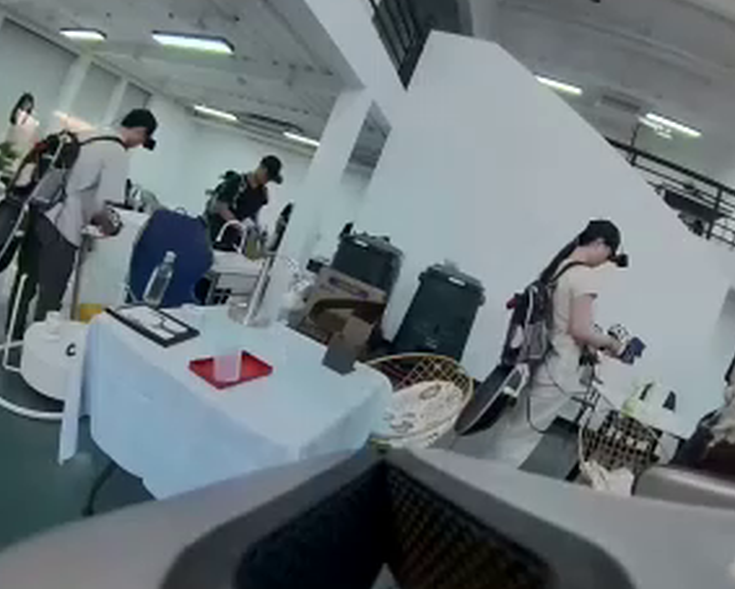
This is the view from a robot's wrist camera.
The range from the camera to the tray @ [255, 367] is 95.0 cm.
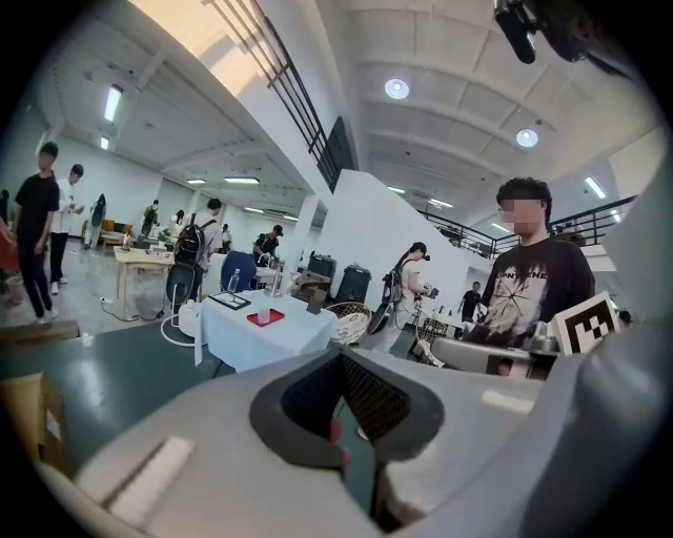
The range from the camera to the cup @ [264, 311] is 69.6 cm.
